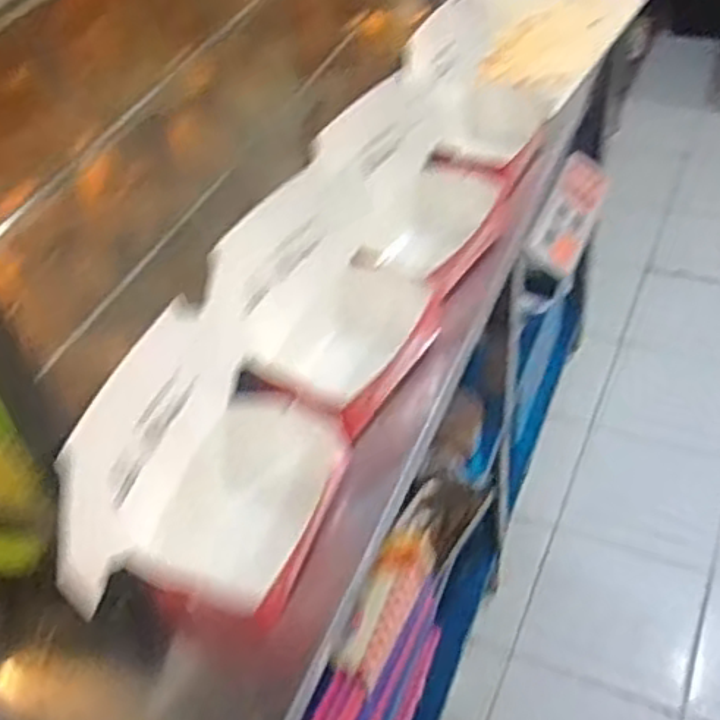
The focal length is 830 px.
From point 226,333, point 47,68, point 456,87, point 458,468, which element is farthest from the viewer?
point 458,468

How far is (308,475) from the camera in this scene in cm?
76.1

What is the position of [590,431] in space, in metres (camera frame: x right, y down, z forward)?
(0.548, 0.173, 1.991)

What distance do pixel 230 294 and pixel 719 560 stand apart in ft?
4.25

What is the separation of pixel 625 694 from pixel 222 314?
1182mm

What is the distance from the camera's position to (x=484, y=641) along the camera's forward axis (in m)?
1.56

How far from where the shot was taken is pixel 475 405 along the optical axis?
3.918 ft

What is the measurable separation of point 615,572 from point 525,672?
11.01 inches

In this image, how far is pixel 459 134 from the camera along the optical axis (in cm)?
110.2

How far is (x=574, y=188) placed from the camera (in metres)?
1.65

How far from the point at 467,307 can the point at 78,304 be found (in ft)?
1.44

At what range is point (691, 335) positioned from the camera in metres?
2.04

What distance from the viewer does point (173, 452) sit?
0.71 meters

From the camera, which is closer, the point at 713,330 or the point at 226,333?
the point at 226,333

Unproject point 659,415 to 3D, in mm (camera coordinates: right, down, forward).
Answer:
(702, 133, 1970)

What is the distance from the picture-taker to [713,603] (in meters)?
1.61

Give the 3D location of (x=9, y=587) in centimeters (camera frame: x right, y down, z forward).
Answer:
(-31.5, 20.4, 72.3)

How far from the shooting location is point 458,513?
1156 mm

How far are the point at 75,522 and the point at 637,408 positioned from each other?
1.64 metres

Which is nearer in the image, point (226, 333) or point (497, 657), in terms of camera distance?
point (226, 333)

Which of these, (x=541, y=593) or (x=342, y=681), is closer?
(x=342, y=681)

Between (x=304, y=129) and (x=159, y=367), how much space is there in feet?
1.10

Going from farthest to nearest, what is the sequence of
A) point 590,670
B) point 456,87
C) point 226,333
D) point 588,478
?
point 588,478, point 590,670, point 456,87, point 226,333
